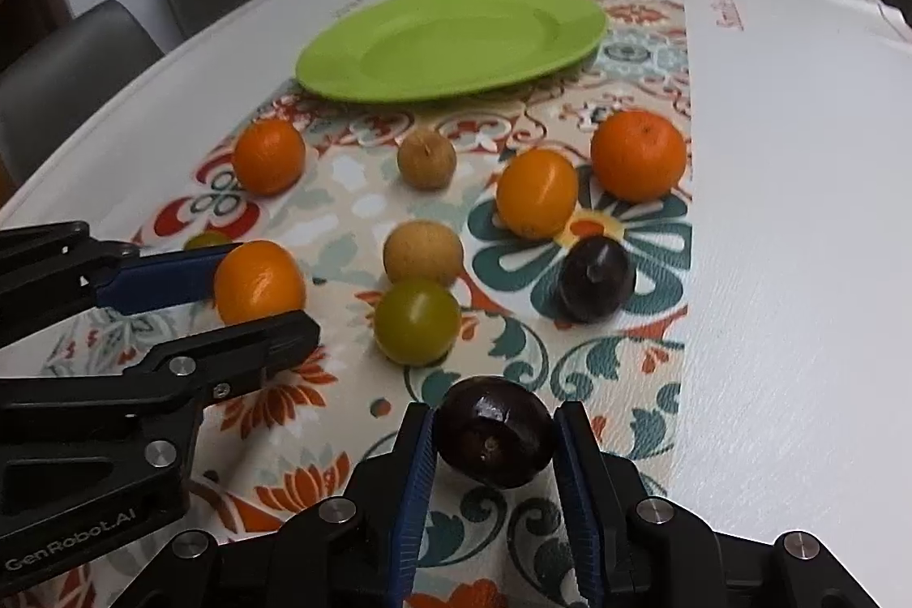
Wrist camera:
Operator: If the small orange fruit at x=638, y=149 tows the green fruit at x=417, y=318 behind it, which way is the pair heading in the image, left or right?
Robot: Right.
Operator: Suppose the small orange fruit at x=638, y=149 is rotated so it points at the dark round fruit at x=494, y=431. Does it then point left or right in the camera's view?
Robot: Left.
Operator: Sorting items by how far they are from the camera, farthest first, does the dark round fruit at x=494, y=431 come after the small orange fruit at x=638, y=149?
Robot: Yes.
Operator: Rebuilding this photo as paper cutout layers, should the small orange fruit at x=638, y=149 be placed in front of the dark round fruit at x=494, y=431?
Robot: No.
